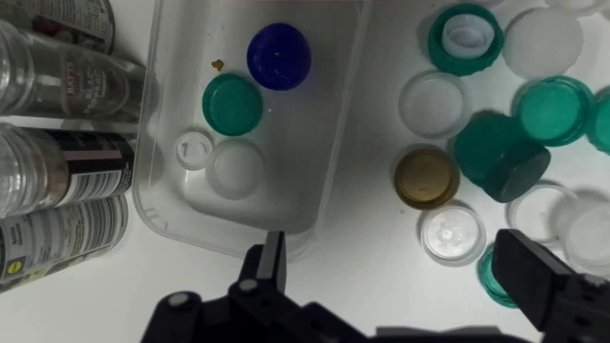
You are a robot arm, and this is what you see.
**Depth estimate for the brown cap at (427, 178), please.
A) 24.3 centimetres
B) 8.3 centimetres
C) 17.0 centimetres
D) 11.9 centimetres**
A

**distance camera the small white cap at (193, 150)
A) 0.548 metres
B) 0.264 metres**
B

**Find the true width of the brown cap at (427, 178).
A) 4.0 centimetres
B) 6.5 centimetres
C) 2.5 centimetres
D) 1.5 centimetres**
A

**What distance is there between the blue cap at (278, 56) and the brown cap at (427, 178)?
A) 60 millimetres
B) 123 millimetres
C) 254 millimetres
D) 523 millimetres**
B

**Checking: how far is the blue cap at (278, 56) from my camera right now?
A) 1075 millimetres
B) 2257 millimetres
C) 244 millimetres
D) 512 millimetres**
C

